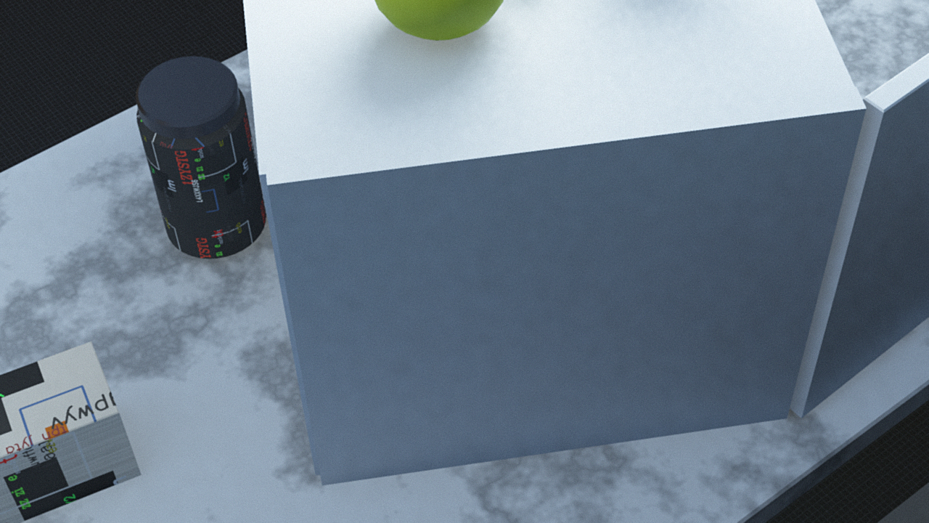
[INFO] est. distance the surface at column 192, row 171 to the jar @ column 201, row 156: 1.6 centimetres
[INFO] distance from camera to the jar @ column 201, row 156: 101.9 centimetres
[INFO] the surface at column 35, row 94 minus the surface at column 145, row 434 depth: 157.3 centimetres
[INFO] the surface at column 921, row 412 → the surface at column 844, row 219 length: 136.5 centimetres
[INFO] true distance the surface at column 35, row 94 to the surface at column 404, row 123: 194.4 centimetres
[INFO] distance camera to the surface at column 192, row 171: 102.9 centimetres
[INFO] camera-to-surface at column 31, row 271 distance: 110.5 centimetres
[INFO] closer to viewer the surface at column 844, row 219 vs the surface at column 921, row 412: the surface at column 844, row 219
